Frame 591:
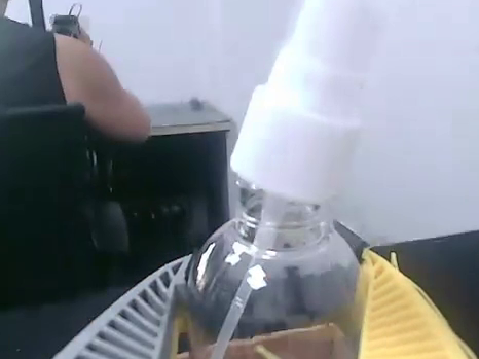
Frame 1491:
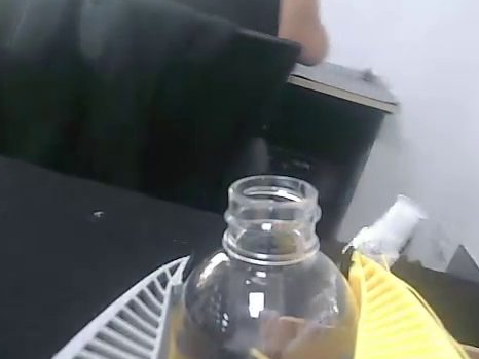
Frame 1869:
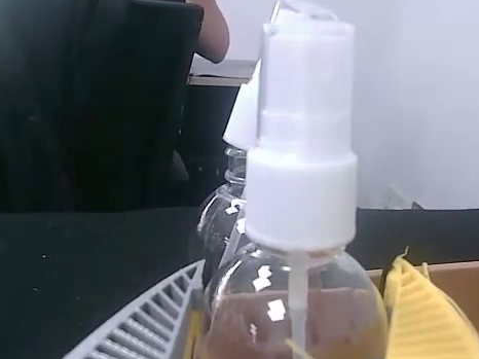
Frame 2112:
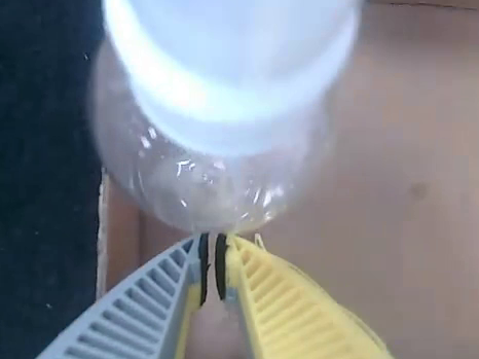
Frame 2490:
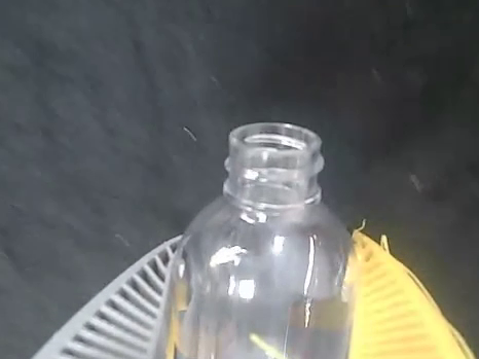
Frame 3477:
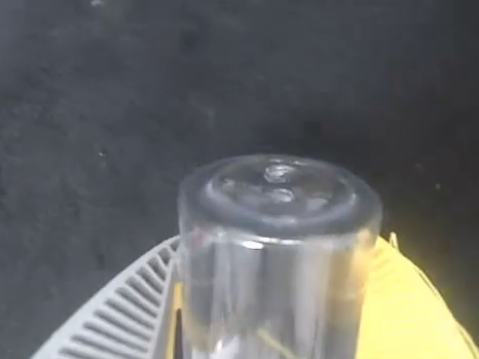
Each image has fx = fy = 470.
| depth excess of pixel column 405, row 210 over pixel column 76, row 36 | 21 millimeters. |
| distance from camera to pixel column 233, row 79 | 124 millimeters. |
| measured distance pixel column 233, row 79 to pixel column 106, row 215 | 57 millimeters. |
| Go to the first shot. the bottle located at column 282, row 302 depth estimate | 105 millimeters. |
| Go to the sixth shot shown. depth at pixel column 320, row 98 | 126 millimeters. |
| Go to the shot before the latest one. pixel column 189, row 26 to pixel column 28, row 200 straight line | 83 millimeters. |
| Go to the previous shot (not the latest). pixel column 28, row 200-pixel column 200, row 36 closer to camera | Pixel column 200, row 36. |
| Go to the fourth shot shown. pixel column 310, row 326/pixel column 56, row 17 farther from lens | Pixel column 56, row 17. |
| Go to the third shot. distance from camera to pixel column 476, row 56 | 1018 millimeters. |
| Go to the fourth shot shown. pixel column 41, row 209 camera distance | 159 millimeters. |
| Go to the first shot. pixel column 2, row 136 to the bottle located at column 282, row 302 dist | 616 millimeters. |
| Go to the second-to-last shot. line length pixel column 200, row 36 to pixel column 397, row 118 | 67 millimeters. |
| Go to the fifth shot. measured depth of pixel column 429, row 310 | 99 millimeters. |
